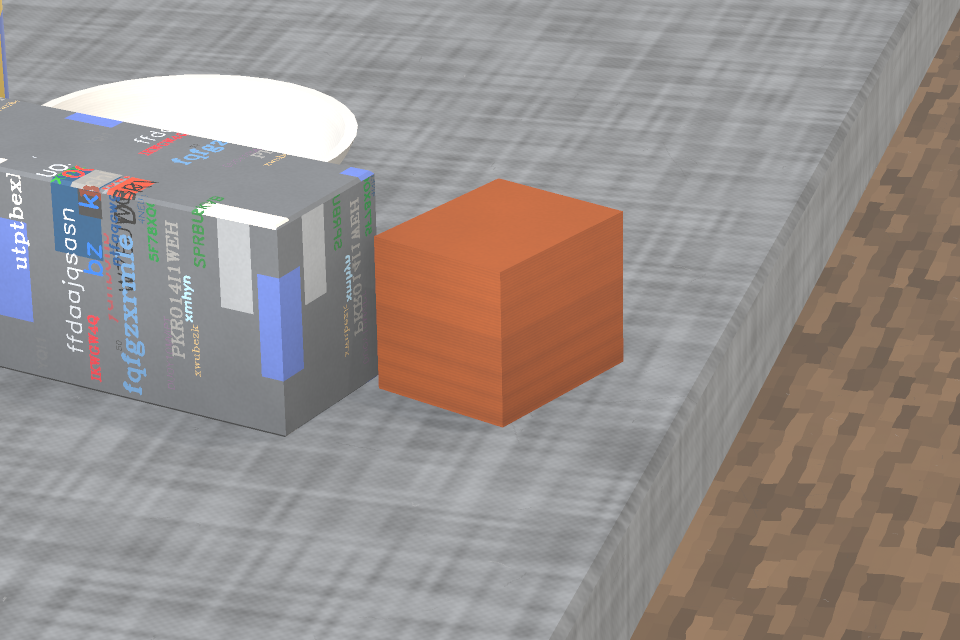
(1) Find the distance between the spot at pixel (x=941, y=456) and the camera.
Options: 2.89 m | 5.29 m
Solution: 2.89 m
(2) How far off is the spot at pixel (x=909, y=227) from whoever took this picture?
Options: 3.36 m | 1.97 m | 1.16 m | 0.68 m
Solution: 3.36 m
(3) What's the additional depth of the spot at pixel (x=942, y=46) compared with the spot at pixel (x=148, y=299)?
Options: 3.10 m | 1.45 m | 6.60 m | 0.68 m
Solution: 3.10 m
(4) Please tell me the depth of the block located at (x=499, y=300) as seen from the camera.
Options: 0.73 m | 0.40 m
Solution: 0.73 m
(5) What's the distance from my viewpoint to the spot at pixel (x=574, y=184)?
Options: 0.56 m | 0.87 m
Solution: 0.87 m
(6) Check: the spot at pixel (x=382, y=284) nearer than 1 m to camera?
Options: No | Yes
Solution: Yes
